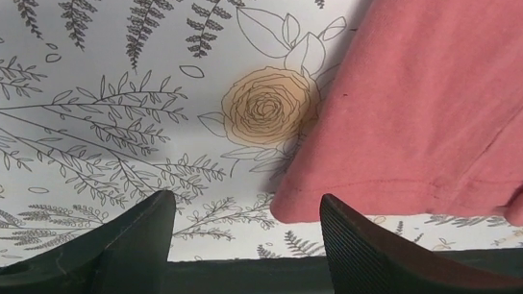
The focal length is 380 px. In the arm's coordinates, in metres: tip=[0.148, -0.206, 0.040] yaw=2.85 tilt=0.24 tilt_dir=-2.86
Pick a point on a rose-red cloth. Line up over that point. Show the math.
Rose-red cloth: at (441, 119)
Going straight down, the gripper lands at: (232, 155)
Error right in the image ≈ 0.092 m
Error up in the image ≈ 0.013 m
Image right, in the arm's axes = (cos(yaw), sin(yaw)) = (cos(2.85), sin(2.85)) = (-0.958, 0.287)
Image up, in the arm's axes = (-sin(yaw), cos(yaw)) = (-0.287, -0.958)
Move = error right · image right + error up · image up = 0.092 · (-0.958, 0.287) + 0.013 · (-0.287, -0.958) = (-0.092, 0.014) m
Goal = tip + move = (0.148, -0.206) + (-0.092, 0.014) = (0.056, -0.192) m
Length of the move = √((-0.092)² + 0.014²) = 0.093 m
Lined up before moving (within 0.02 m)? 0.093 ≥ 0.02, so no
